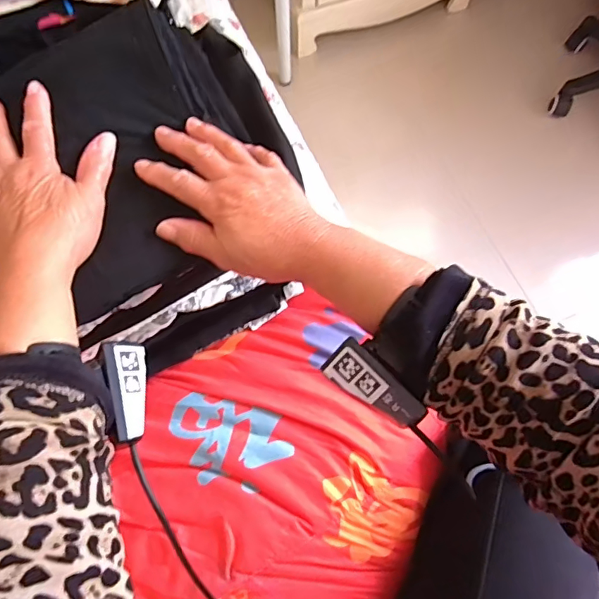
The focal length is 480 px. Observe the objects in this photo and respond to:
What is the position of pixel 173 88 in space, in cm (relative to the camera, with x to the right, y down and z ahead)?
(-9.9, -16.6, 37.8)

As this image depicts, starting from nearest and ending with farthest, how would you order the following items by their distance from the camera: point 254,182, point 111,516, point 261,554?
point 111,516 < point 254,182 < point 261,554

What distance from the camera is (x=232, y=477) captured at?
48.3 cm

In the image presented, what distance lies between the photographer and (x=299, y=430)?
0.50 meters

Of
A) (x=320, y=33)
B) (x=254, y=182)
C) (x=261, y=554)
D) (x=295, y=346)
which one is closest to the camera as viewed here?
(x=254, y=182)

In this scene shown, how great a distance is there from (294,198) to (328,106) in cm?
113.9

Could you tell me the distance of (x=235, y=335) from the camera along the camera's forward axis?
543 millimetres

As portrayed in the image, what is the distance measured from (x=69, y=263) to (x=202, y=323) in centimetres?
19.2

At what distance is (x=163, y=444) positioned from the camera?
49.0 cm

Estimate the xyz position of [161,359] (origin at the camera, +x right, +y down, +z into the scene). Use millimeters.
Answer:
(-145, 63, 505)

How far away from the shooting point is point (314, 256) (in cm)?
31.8

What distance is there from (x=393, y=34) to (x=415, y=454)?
1256 mm

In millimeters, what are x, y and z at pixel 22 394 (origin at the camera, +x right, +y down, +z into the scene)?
(-146, 50, 253)

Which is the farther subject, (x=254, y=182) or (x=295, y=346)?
(x=295, y=346)

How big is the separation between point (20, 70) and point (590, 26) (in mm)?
1376

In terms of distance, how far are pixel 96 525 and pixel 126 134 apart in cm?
28.3

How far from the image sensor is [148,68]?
0.37m

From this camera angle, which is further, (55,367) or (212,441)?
(212,441)

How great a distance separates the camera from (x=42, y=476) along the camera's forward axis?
23.5 cm

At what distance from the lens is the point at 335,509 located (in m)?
0.48

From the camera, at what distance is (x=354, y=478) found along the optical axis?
0.49 metres

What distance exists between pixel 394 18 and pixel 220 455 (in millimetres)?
1289
